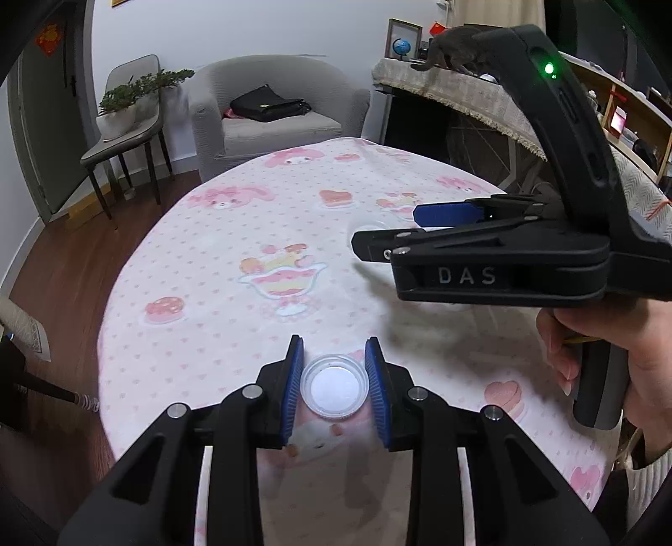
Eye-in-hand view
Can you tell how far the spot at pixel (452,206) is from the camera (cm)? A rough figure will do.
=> Around 17 cm
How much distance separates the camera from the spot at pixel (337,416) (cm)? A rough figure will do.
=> Around 11 cm
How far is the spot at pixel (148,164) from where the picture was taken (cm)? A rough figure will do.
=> Around 86 cm
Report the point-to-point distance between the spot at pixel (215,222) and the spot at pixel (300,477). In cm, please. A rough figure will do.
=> Around 19 cm
